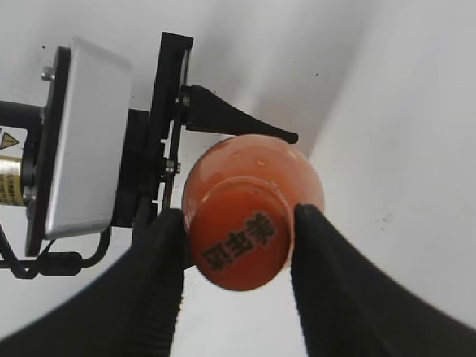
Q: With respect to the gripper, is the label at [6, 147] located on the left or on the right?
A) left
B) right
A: A
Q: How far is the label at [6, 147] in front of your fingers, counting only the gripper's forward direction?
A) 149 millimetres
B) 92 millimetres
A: B
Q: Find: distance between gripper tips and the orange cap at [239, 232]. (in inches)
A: 0.3 inches.
